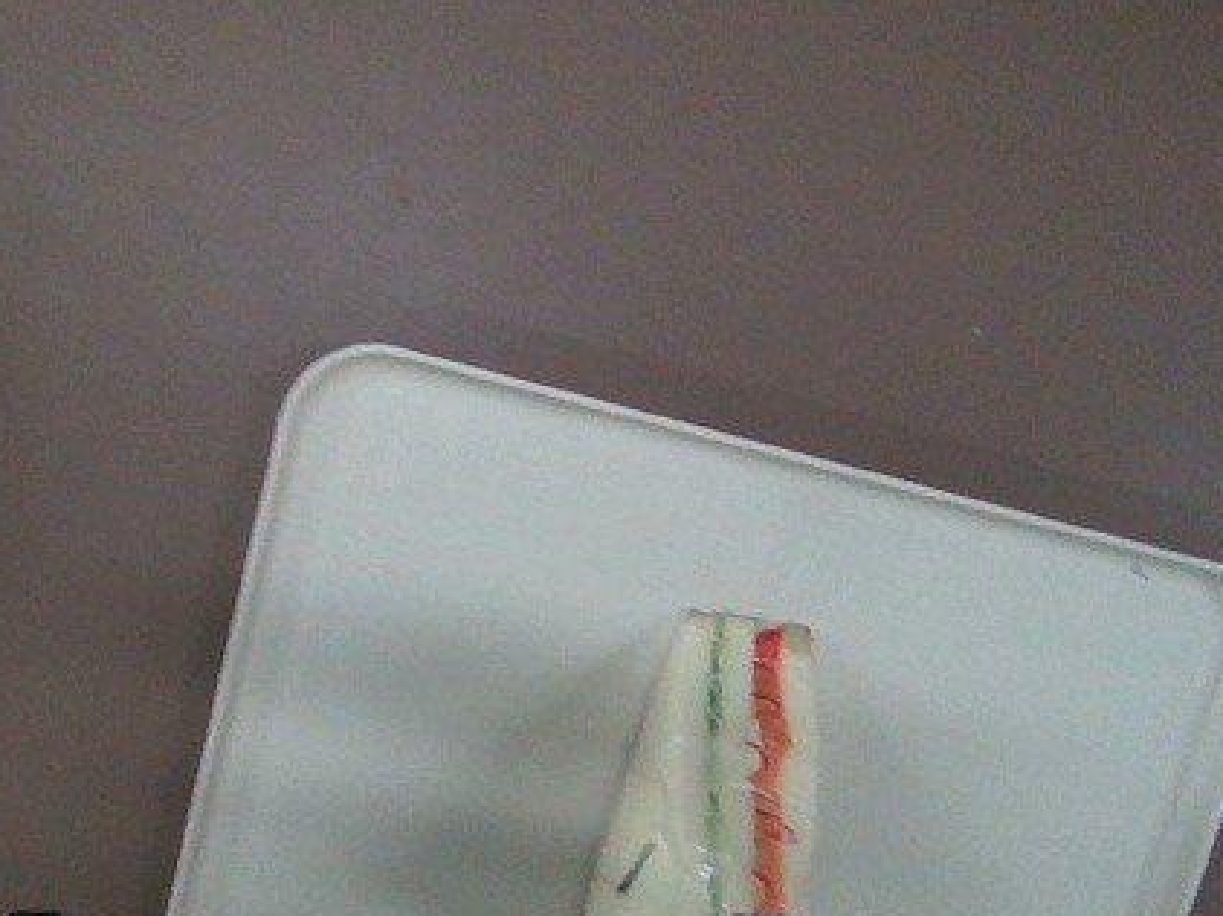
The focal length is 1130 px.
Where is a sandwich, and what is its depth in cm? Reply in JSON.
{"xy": [708, 818], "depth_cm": 36.8}
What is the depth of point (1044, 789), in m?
0.428
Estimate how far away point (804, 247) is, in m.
0.402
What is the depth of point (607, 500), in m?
0.410
